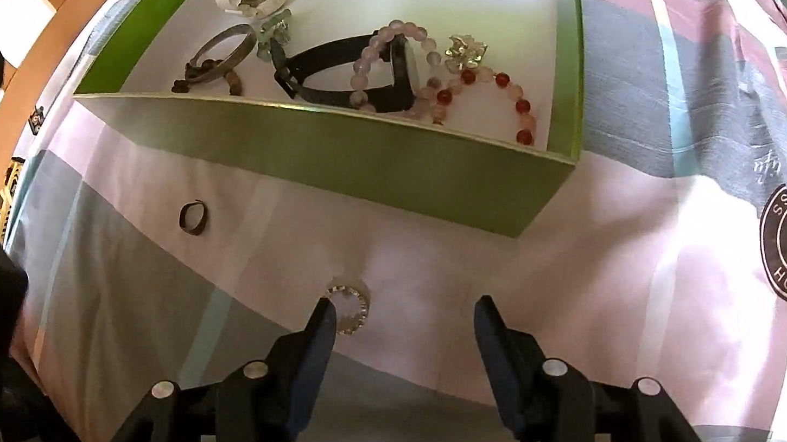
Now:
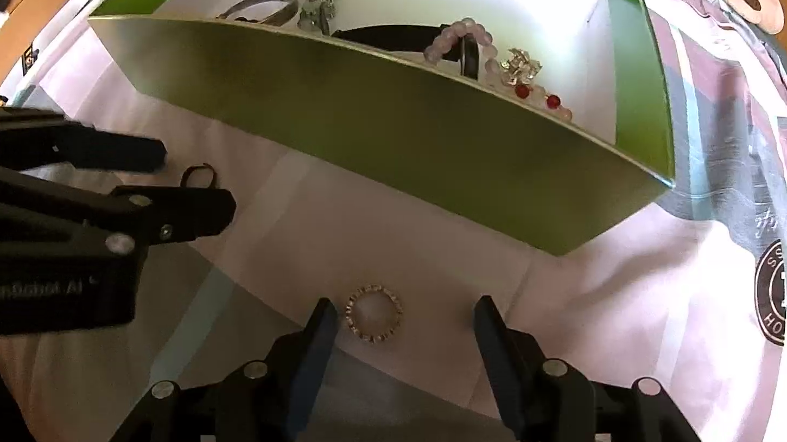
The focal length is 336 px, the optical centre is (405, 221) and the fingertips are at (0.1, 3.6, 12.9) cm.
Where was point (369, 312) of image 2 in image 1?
[341, 309]
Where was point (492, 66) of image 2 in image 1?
[433, 58]
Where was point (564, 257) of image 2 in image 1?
[519, 237]
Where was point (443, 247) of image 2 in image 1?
[401, 244]
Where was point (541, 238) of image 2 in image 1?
[493, 224]
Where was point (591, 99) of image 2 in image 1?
[537, 72]
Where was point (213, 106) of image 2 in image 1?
[196, 150]
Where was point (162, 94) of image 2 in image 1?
[154, 144]
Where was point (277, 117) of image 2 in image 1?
[248, 154]
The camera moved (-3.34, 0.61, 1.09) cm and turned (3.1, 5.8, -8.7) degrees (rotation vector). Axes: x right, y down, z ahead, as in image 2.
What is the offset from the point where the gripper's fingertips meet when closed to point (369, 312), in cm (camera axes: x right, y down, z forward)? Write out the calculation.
Same point in image 1: (341, 309)
Lens distortion: small
Corrected for the turn = (341, 309) rotated by (-3.1, -5.8, 8.7) degrees = (289, 317)
Disparity in x = 289 − 369 = -80 px
Pixels from centre = 289 − 405 = -116 px
Depth = (focal length × move right − pixels from centre × move ahead) ÷ disparity = (336 × (-3.34) − (-116) × 1.09) ÷ (-80) = (-1122.24 − (-126.44)) ÷ (-80) = -995.8 ÷ (-80) = 12.4 cm
Right of the camera ≈ -1.4 cm
Down from the camera ≈ 3.5 cm
From the fingertips = (right, down, depth) − fingertips = (-1.4, 3.5, 12.4) − (0.1, 3.6, 12.9) = (-1.5, -0.1, -0.5) cm
If I closed now, would that point be between the fingertips? yes
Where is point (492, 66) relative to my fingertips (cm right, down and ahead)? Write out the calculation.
Same point in image 1: (433, 58)
Lens distortion: large, but it mostly cancels out here
Corrected for the turn = (433, 58) rotated by (-3.1, -5.8, 8.7) degrees = (421, 84)
Disparity in x = 421 − 492 = -71 px
Pixels from centre = 421 − 405 = 16 px
Depth = (focal length × move right − pixels from centre × move ahead) ÷ disparity = (336 × (-3.34) − 16 × 1.09) ÷ (-71) = (-1122.24 − 17.44) ÷ (-71) = -1139.68 ÷ (-71) = 16.1 cm
Right of the camera ≈ 4.6 cm
Down from the camera ≈ -8.3 cm
From the fingertips = (right, down, depth) − fingertips = (4.6, -8.3, 16.1) − (0.1, 3.6, 12.9) = (4.5, -11.9, 3.2) cm
If I closed now, would that point be between the fingertips? no
